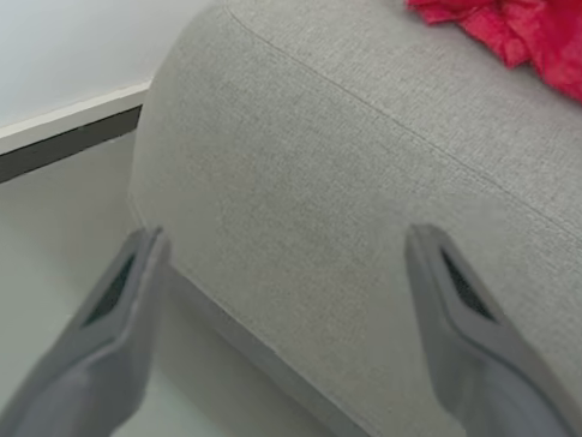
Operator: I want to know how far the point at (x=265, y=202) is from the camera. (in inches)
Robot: 16.5 inches
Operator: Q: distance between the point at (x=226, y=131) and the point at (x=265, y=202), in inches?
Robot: 2.3 inches
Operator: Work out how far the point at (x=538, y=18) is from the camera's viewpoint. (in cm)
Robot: 40.6 centimeters
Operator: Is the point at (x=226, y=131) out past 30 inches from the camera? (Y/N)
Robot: N
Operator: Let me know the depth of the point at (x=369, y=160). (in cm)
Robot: 37.9 centimeters
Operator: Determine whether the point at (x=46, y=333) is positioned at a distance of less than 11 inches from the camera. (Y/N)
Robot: N
